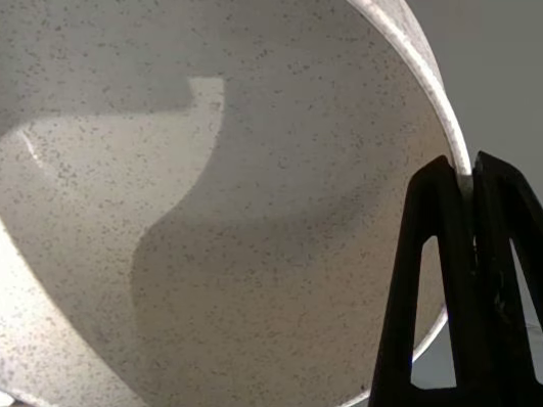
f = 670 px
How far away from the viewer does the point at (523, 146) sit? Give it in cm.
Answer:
Roughly 27.9 cm from the viewpoint.
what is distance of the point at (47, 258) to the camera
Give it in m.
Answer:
Somewhere near 0.185 m.
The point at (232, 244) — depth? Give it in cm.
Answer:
Roughly 19.3 cm from the viewpoint.
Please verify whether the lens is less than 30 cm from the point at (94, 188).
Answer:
Yes
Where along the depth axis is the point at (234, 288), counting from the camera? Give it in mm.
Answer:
The camera is 190 mm from the point at (234, 288).
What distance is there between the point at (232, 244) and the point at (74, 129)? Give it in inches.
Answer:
~2.0 in
